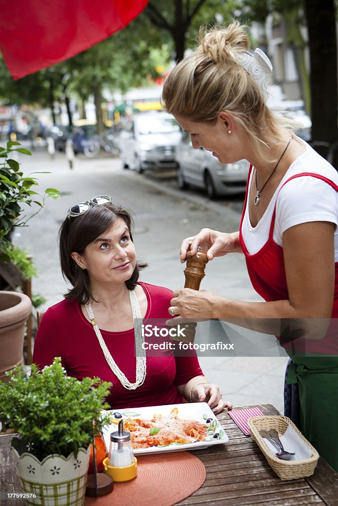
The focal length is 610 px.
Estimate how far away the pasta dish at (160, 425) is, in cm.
208.2
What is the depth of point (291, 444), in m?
1.84
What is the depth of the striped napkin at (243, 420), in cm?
230.9
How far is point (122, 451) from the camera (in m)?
1.83
